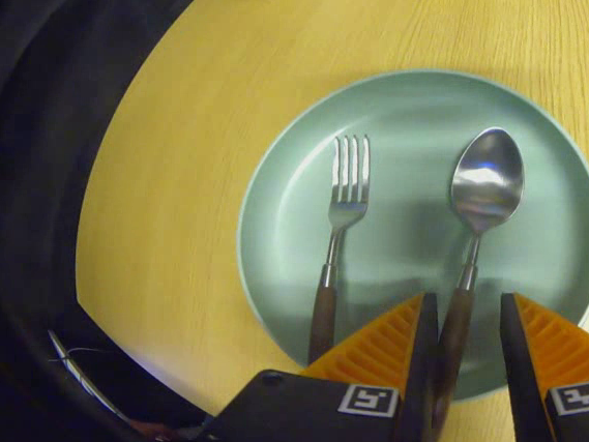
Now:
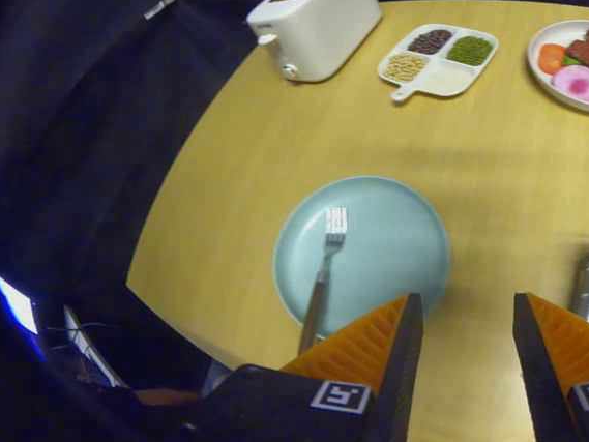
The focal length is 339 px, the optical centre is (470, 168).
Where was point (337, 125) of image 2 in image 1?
[333, 25]
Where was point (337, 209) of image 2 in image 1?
[352, 141]
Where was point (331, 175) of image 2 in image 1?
[329, 89]
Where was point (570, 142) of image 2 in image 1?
out of view
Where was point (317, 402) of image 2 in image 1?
on the gripper
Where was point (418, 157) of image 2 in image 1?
[476, 50]
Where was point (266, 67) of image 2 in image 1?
out of view
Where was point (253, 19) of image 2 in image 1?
out of view
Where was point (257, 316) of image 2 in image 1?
[231, 344]
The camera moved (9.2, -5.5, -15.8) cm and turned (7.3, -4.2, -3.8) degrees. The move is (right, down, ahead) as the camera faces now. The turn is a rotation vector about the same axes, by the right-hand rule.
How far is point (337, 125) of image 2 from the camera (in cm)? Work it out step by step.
Match in image 1: (333, 25)
Lens distortion: too large to triangulate
Estimated depth ≈ 46.4 cm
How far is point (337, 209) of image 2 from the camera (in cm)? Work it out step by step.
Match in image 1: (352, 141)
Lens distortion: too large to triangulate
Estimated depth ≈ 37.4 cm
